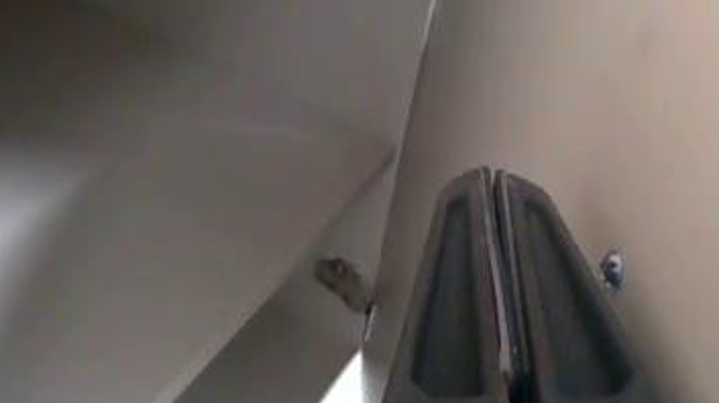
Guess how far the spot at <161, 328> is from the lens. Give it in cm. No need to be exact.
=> Depth: 38 centimetres.
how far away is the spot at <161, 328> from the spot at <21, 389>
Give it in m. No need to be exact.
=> About 0.07 metres.
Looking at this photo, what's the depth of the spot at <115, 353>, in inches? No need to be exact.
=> Depth: 14 inches.
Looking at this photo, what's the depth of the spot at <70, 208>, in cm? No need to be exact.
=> Maybe 43 centimetres.
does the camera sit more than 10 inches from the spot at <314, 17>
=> yes
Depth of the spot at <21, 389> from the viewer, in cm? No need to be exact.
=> Roughly 34 centimetres from the viewpoint.
